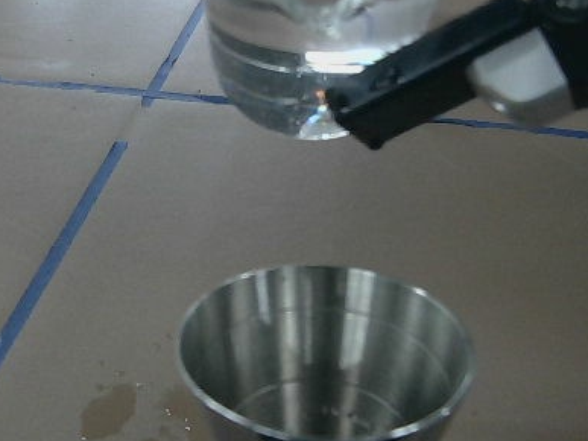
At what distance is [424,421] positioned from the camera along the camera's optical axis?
0.146 m

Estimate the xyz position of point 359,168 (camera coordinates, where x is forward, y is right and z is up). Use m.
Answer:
(0.495, 0.045, 0.037)

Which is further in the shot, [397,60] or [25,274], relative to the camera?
[25,274]

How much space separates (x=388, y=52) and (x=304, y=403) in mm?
98

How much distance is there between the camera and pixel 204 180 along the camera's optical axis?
0.478 metres

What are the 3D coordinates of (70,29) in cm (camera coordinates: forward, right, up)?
(65.1, -21.1, 18.0)

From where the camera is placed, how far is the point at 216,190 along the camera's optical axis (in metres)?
0.469

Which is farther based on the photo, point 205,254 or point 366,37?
point 205,254

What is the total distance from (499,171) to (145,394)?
11.41 inches

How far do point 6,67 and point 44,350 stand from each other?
0.325 metres

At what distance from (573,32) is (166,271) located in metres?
0.315

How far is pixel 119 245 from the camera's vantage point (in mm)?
423

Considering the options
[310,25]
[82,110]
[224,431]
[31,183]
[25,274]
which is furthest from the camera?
[82,110]

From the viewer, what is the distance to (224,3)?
129 mm

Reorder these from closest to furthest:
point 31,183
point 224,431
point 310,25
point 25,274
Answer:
point 310,25, point 224,431, point 25,274, point 31,183

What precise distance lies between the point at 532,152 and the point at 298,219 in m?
0.187

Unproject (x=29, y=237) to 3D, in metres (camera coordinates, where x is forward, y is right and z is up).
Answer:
(0.426, -0.162, -0.011)

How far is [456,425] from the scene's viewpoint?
338mm

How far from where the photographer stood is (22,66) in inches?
23.34

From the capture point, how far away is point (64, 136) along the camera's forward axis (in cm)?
51.3

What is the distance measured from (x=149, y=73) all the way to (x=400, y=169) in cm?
23.6

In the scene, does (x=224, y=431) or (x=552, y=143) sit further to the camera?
(x=552, y=143)

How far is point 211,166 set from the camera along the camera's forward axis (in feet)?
1.610
